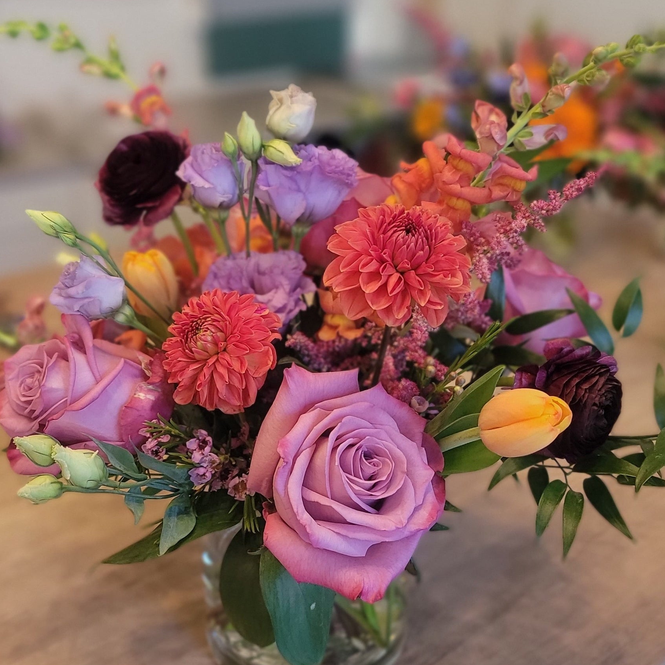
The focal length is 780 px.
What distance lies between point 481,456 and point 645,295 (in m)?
0.88

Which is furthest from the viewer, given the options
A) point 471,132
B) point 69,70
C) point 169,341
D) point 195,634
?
point 69,70

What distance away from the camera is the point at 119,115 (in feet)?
2.33

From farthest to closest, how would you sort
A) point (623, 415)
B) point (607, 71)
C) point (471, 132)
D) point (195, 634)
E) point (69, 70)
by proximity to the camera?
1. point (69, 70)
2. point (471, 132)
3. point (623, 415)
4. point (195, 634)
5. point (607, 71)

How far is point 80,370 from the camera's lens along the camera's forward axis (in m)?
0.48

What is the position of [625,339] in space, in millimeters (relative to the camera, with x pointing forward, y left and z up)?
(1098, -412, -10)

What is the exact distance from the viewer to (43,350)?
50cm

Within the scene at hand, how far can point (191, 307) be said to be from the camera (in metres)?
0.47

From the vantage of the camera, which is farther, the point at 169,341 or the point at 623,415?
the point at 623,415

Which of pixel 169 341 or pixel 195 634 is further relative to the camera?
pixel 195 634

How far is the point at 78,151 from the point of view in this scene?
2.62m

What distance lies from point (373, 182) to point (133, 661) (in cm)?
43

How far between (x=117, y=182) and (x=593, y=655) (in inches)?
20.6

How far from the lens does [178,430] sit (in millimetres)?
489

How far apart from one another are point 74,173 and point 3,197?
228mm

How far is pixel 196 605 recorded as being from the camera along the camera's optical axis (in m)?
0.69

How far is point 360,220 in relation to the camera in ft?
1.51

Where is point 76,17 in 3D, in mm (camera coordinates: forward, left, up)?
(2713, 897, 1103)

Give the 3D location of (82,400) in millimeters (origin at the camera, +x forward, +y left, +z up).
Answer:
(464, 151, -41)

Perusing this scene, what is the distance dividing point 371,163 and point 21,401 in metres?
1.36

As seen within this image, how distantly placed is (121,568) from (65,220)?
378mm

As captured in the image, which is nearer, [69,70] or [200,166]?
[200,166]

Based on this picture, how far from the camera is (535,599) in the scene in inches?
27.2
